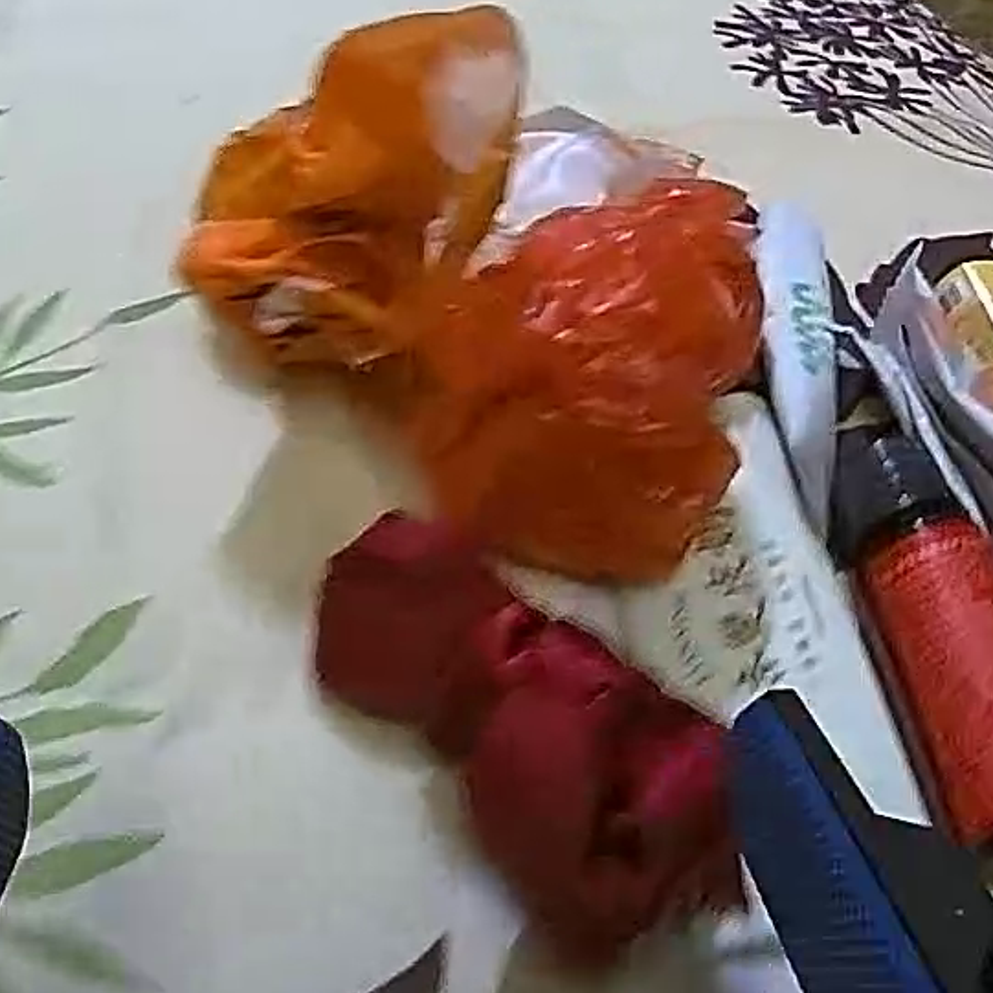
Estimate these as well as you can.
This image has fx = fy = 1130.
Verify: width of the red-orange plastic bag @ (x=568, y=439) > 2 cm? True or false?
True
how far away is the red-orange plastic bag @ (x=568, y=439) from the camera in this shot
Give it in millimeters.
About 152 mm
